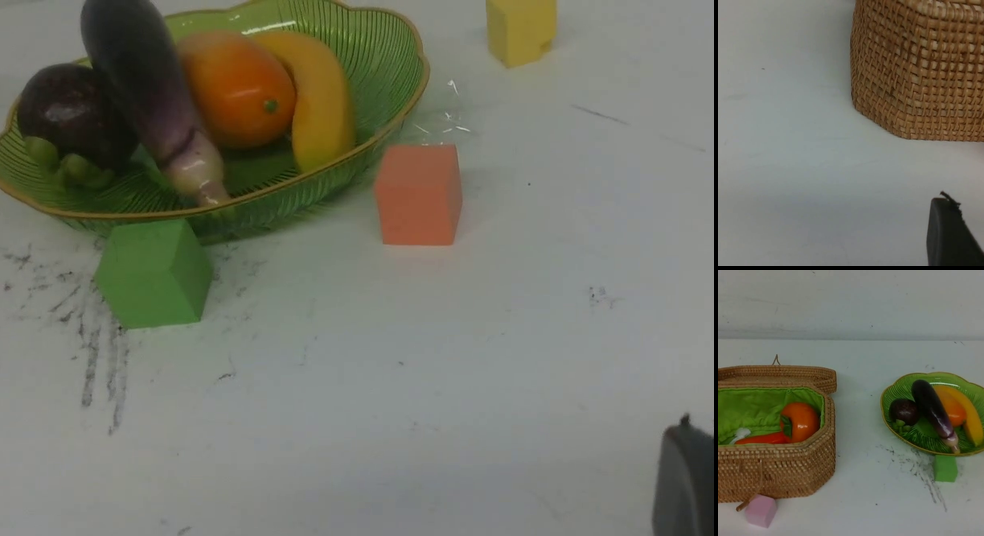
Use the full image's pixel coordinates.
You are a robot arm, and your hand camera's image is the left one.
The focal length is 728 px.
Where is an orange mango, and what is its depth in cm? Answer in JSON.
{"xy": [238, 86], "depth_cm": 39.4}
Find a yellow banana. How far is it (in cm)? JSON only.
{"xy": [321, 100], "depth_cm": 40.2}
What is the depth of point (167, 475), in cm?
27.9
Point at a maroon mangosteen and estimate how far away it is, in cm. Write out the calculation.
Location: (72, 112)
Edge pixels: (38, 72), (104, 181)
Apparent size = sqrt((104 - 38)**2 + (181 - 72)**2) = 127 px
True size ~ 6.7 cm
Distance from the camera = focal length * true size / apparent size = 728 * 6.7 / 127 = 38.4 cm
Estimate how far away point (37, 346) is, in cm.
34.2
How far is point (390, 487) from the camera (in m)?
0.263
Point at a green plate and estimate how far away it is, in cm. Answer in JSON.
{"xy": [384, 63], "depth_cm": 45.9}
